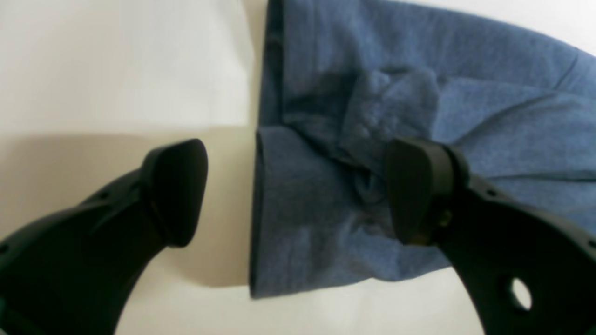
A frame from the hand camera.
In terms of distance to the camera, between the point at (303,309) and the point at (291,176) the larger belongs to the point at (303,309).
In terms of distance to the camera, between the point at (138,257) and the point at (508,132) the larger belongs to the point at (508,132).
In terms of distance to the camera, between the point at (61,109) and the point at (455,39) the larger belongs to the point at (455,39).
